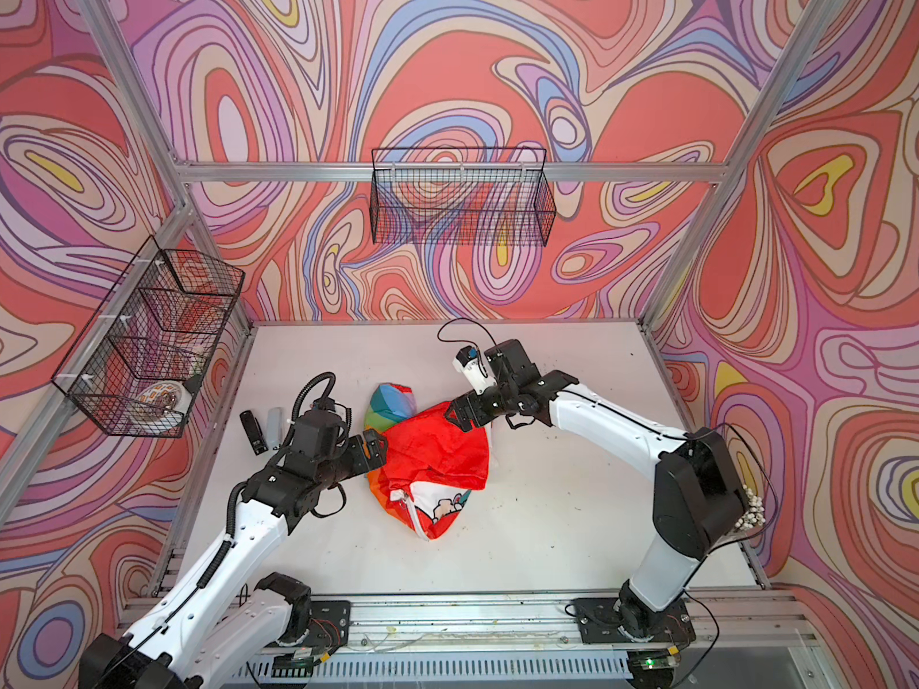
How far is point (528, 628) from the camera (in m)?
0.757
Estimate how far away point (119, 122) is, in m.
0.767
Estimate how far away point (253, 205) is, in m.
0.984
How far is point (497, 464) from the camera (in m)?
0.934
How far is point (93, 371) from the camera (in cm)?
66.0
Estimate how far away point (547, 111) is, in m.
0.850
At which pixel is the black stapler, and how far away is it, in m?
(253, 429), 0.966 m
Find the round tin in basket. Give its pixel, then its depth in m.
(164, 402), 0.717 m
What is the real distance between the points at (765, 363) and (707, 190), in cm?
41.0
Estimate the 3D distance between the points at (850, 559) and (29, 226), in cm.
133.2
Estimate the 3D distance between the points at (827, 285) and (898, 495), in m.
0.333
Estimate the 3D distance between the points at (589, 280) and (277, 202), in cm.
82.6
